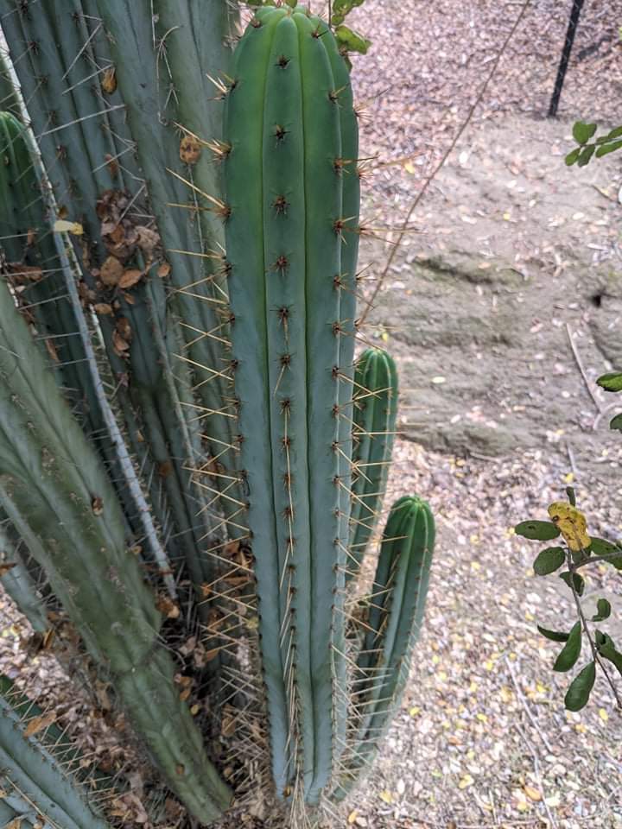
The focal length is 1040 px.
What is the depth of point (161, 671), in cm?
116.2
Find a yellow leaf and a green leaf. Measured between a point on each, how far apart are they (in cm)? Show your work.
Yellow leaf: at (570, 525), depth ≈ 82.6 cm
Green leaf: at (580, 687), depth ≈ 83.0 cm
Gap in the image plane ≈ 13.0 cm
Depth gap = 83.0 - 82.6 = 0.4 cm
Straight-line distance = √(gap in the image plane² + depth gap²) = √(13.0² + 0.4²) = 13.0 cm
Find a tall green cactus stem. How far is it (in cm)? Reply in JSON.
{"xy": [389, 630], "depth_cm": 130.4}
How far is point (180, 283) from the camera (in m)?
1.048
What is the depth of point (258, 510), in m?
0.967
